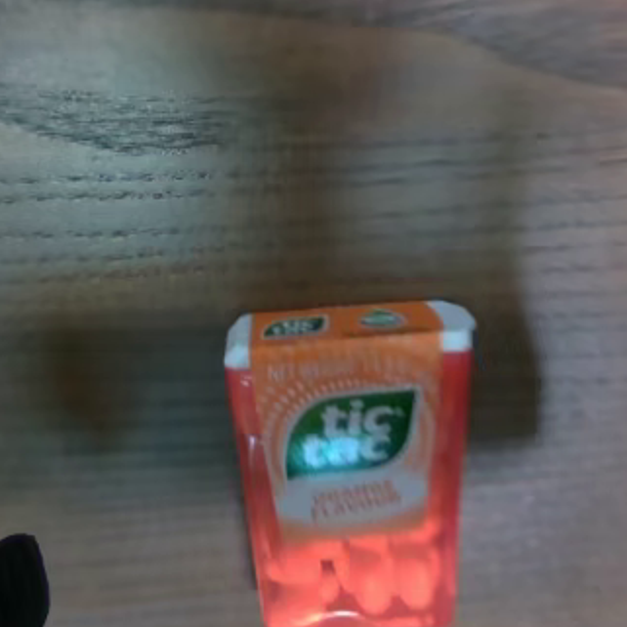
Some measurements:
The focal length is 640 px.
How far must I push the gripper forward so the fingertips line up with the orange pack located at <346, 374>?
Around 0.016 m forward.
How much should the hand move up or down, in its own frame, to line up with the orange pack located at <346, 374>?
Go 0.028 m up.
